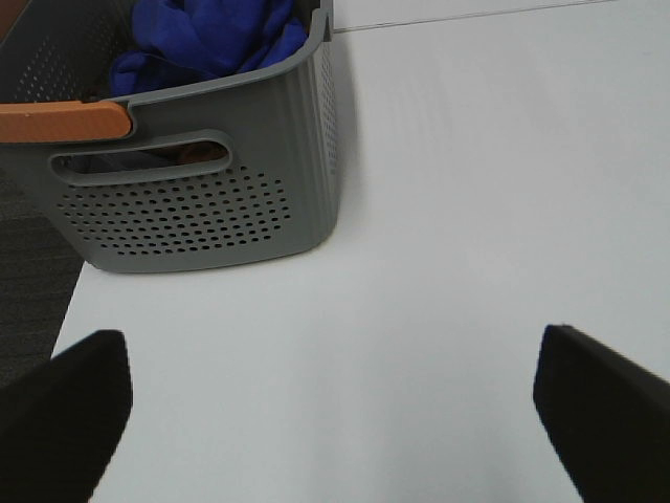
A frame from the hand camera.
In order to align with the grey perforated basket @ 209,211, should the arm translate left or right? Left
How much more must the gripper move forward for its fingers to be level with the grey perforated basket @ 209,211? 26.8 cm
